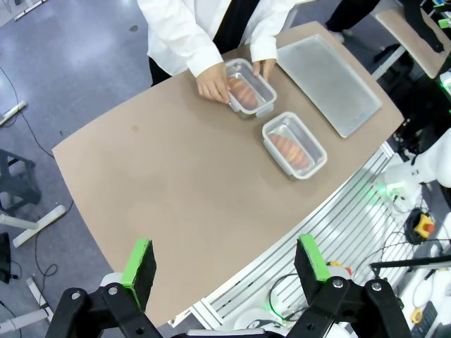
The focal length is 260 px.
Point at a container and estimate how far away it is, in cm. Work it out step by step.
Location: (289, 141)
Opposite edges: (271, 119), (314, 172)
Apparent span = √((314 - 271)² + (172 - 119)²) = 68 px
Real span ≈ 19.6 cm
Depth = focal length · real span / apparent span = 260 · 19.6 / 68 = 74.9 cm
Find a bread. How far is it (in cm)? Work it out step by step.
Location: (294, 155)
Opposite edges: (278, 134), (305, 167)
Apparent span = √((305 - 278)² + (167 - 134)²) = 43 px
Real span ≈ 12.9 cm
Depth = focal length · real span / apparent span = 260 · 12.9 / 43 = 78.0 cm
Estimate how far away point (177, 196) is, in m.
0.670
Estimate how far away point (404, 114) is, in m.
1.897
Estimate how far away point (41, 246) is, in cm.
128.9
